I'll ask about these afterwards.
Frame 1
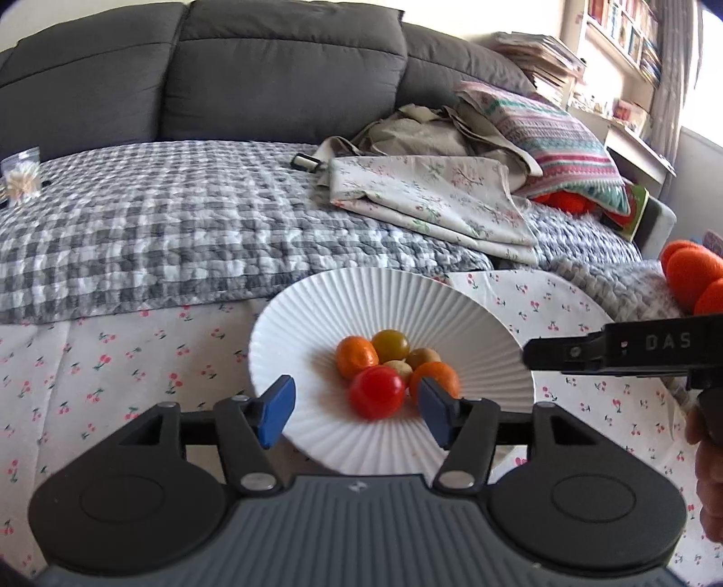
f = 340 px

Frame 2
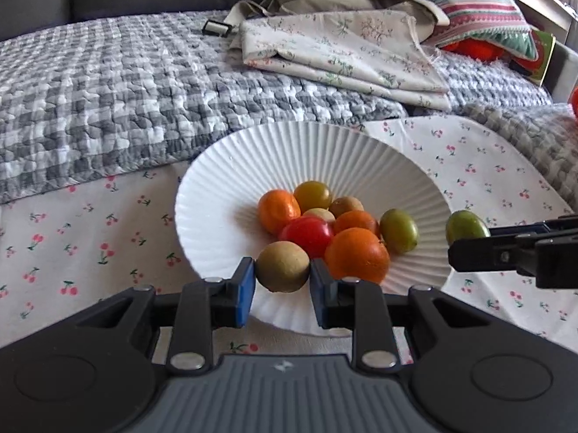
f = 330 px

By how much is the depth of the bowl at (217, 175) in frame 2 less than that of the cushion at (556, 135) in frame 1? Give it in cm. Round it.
28 cm.
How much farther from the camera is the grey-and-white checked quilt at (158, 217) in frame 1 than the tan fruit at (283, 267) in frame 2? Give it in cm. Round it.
16 cm.
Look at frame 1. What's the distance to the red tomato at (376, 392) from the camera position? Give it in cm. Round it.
21 cm.
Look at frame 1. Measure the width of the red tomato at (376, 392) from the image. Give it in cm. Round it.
4 cm.
